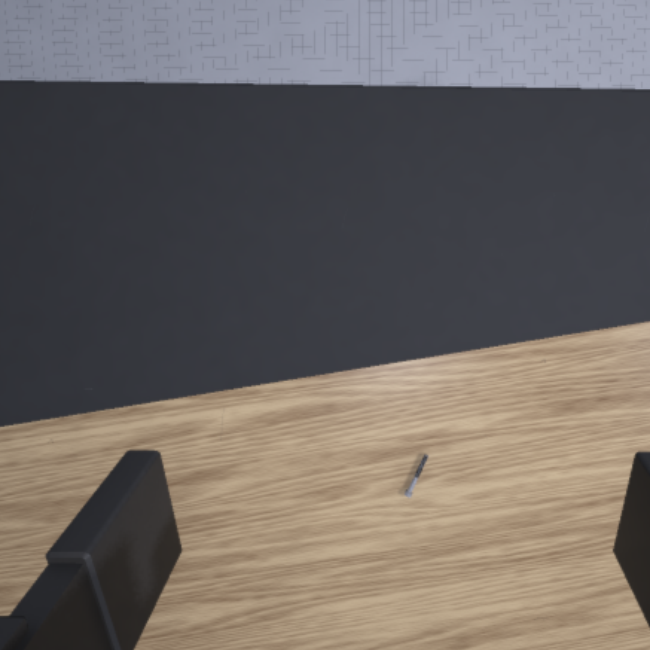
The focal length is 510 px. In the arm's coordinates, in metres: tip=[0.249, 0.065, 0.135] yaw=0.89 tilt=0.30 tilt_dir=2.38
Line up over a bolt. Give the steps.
Bolt: pixel (415, 478)
Spot straight below the gripper: (389, 342)
Gap right in the picture ≈ 0.017 m
Gap up in the picture ≈ -0.081 m
Picture right, in the arm's axes = (cos(yaw), sin(yaw)) = (cos(0.89), sin(0.89)) = (0.629, 0.777)
Picture up, in the arm's axes = (-sin(yaw), cos(yaw)) = (-0.777, 0.629)
Move = gap right × picture right + gap up × picture up = 0.017 × (0.629, 0.777) + (-0.081) × (-0.777, 0.629) = (0.074, -0.038) m
Goal = tip + move = (0.249, 0.065) + (0.074, -0.038) = (0.323, 0.027) m
Length of the move = √(0.074² + (-0.038)²) = 0.083 m
Lined up before moving (within 0.02 m)? 0.083 ≥ 0.02, so no
